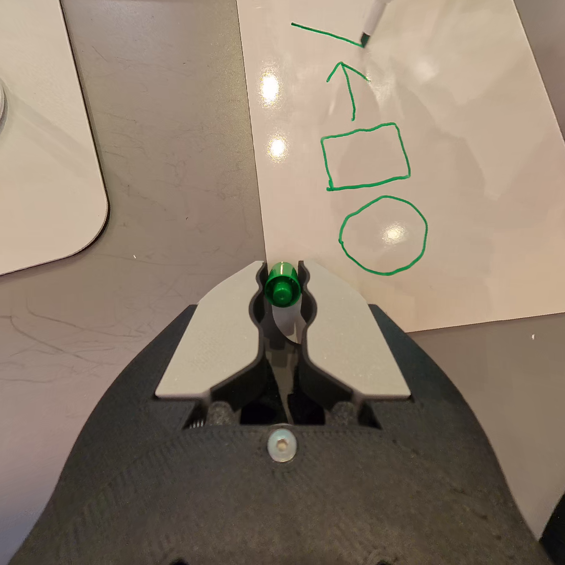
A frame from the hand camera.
3D distance between the grey counter at (x=171, y=146) and pixel (x=541, y=181) ... 259 millimetres
the small green plastic marker cap at (x=282, y=289) depth ... 113 millimetres
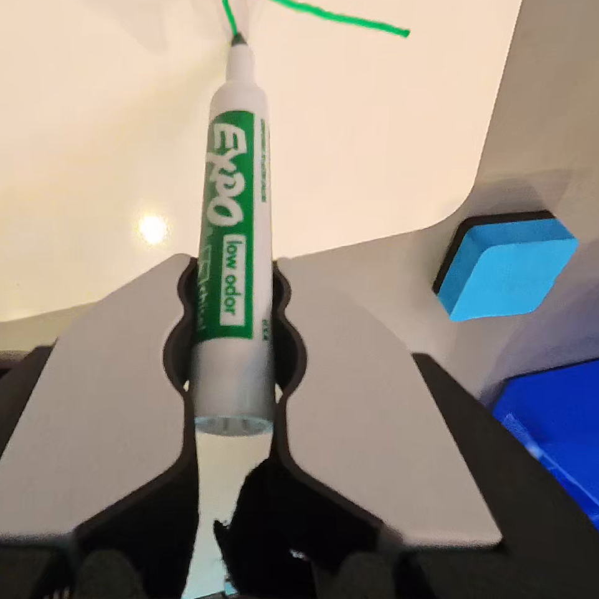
3D distance between the fresh green zigzag stroke at (x=313, y=8) and the blue eraser at (x=504, y=260) ... 142 millimetres
the white-and-green marker at (x=232, y=215) depth ... 115 millimetres
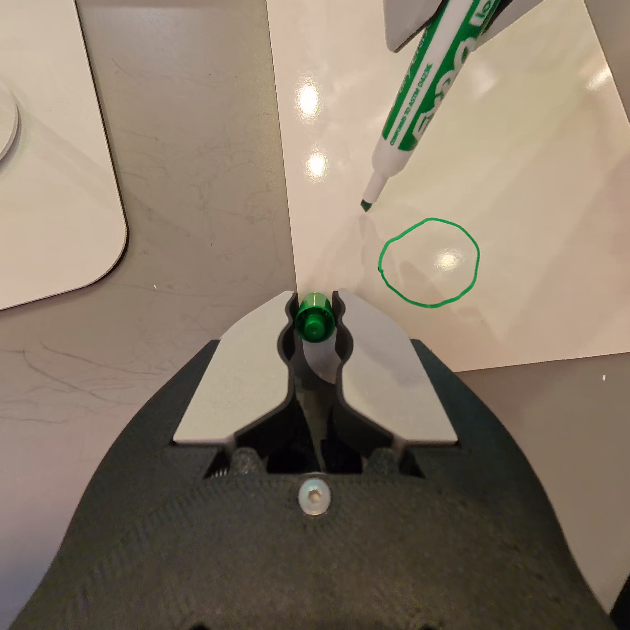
3D distance between the green marker cap at (x=313, y=322) and the grey table at (x=198, y=170) ... 122 millimetres
pixel (x=338, y=84) depth ... 172 millimetres
